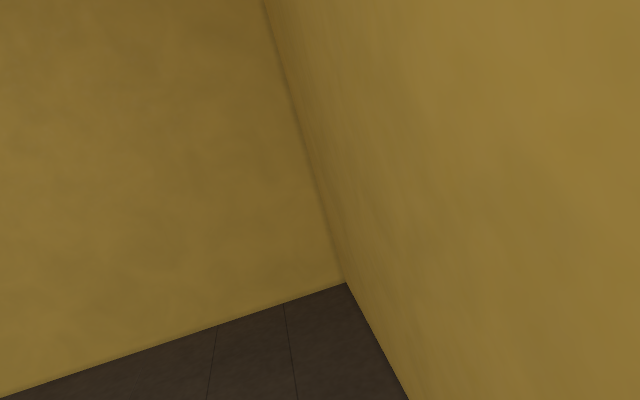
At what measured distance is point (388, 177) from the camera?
1083mm

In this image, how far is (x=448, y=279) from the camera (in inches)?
34.26

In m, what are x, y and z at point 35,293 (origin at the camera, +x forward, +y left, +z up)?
(2.896, 1.931, -0.635)

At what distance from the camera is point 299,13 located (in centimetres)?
160.7

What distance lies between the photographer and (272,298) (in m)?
3.165

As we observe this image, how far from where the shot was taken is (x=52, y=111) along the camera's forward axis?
2.678 metres

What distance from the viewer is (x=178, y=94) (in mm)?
2769

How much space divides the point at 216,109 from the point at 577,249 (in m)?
2.649

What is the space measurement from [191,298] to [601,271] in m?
2.983

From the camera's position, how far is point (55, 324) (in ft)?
9.712

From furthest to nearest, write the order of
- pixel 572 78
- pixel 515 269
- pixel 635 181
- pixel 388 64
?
pixel 388 64
pixel 515 269
pixel 572 78
pixel 635 181

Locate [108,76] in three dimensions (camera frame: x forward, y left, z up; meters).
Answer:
(2.684, 1.331, 0.777)

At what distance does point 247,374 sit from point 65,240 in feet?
5.027

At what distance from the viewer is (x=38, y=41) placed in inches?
101.79

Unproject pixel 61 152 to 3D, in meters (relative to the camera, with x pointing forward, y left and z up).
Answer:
(2.735, 1.658, 0.305)

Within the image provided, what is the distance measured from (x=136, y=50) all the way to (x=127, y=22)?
16.8 centimetres

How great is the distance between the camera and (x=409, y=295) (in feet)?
4.149

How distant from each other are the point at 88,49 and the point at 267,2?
114.6 cm

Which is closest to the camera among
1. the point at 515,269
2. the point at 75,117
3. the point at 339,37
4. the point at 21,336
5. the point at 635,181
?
the point at 635,181

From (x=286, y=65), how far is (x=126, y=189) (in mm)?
1341

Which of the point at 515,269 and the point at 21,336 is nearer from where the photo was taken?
the point at 515,269

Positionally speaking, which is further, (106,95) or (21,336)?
(21,336)

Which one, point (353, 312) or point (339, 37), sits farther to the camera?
point (353, 312)
